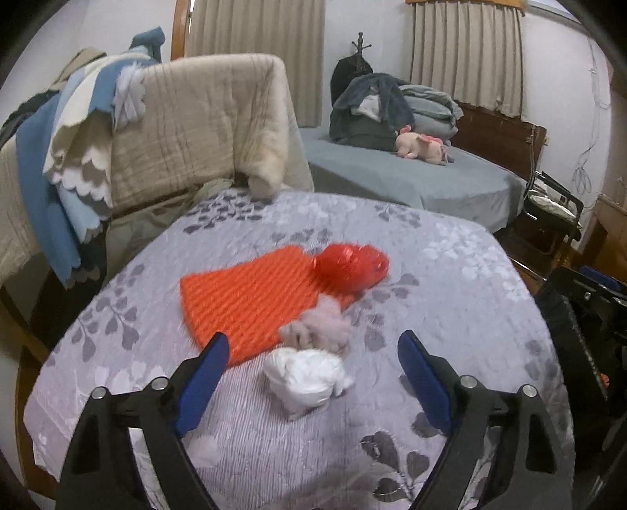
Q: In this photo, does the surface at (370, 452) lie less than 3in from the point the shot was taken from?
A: no
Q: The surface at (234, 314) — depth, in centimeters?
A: about 18.6cm
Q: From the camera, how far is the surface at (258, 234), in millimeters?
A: about 325mm
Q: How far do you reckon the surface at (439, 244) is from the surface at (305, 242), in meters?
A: about 0.203m
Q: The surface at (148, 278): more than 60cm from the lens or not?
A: no
